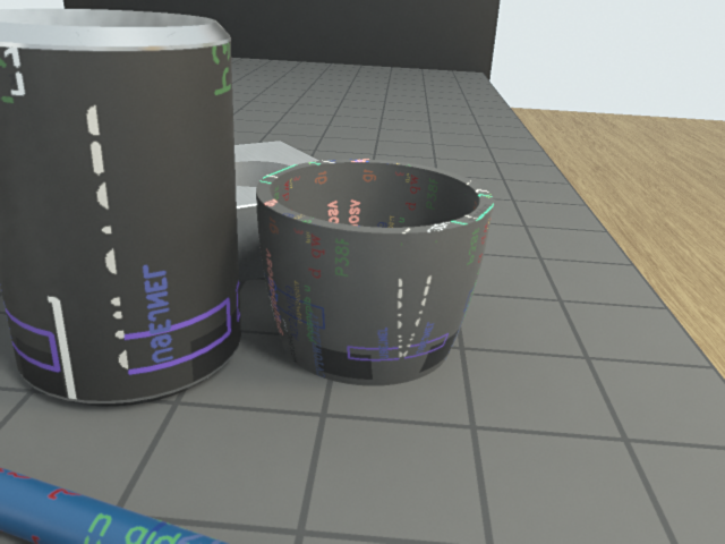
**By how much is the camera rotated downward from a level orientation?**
about 25°

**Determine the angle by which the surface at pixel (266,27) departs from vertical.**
about 0°

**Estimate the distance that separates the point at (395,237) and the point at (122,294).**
about 3.1 in

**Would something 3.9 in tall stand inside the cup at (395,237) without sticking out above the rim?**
no

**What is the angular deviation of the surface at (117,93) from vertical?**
about 0°

